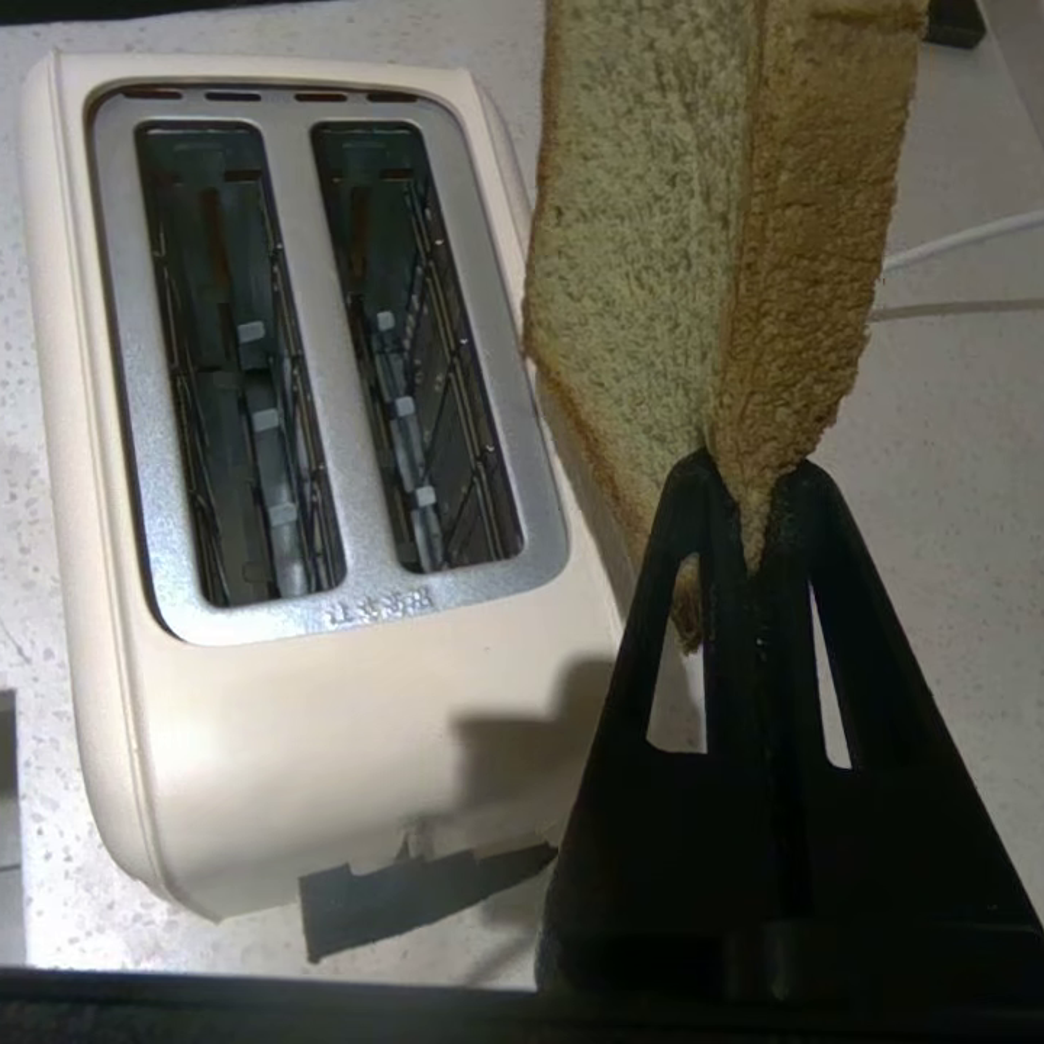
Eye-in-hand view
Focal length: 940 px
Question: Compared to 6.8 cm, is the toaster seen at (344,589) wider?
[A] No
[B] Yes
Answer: B

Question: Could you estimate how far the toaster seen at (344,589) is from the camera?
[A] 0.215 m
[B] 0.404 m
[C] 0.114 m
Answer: A

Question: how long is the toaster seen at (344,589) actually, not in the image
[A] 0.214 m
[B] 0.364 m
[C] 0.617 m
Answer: A

